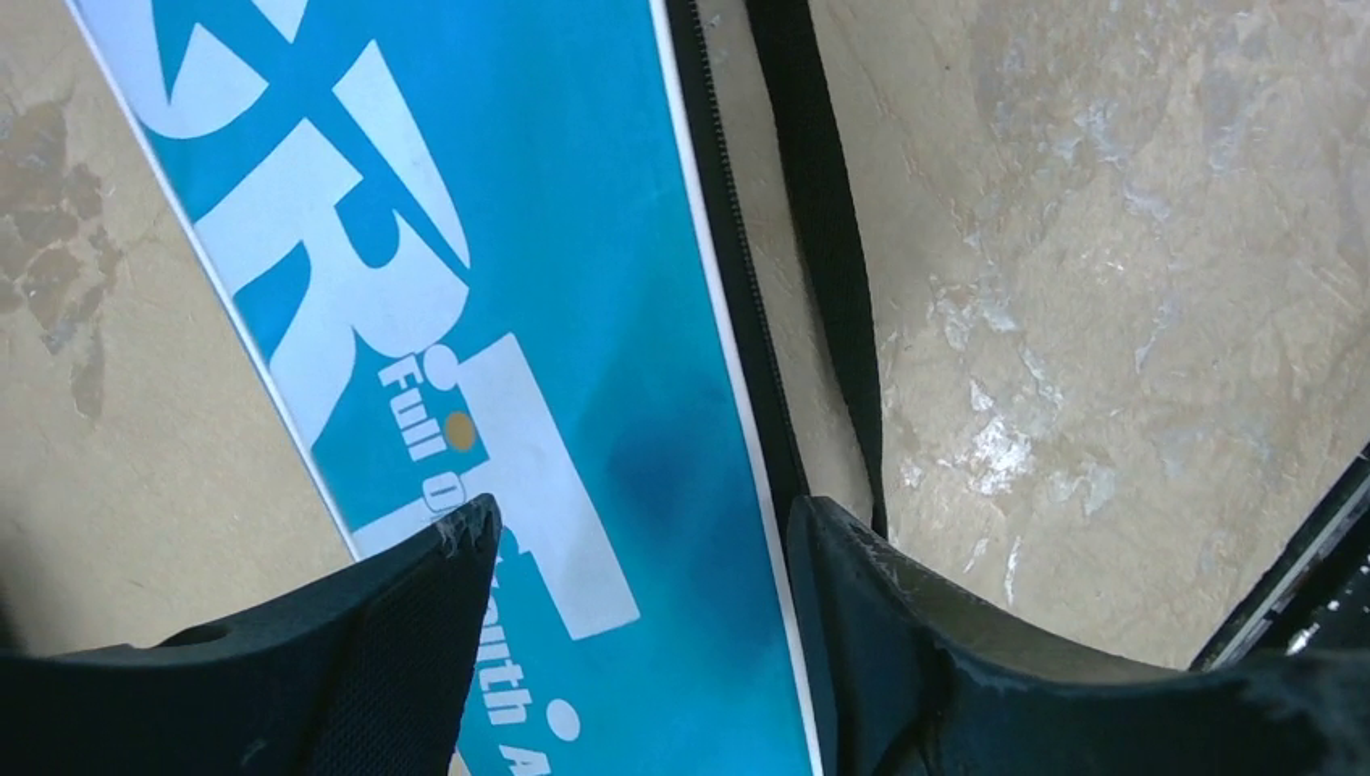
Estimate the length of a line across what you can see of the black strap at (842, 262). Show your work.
True size ≈ 1.8 cm
Opposite edges: (806, 270), (863, 258)
Size in pixels = √((863 - 806)² + (270 - 258)²) = 58 px
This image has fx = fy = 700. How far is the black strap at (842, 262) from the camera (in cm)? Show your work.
Distance from the camera = focal length × true size / size in pixels = 700 × 1.8 / 58 = 21.7 cm
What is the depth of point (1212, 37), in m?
0.208
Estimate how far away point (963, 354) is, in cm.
22.1
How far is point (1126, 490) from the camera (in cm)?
21.8
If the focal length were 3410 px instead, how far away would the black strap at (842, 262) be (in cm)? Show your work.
Distance from the camera = focal length × true size / size in pixels = 3410 × 1.8 / 58 = 105.8 cm
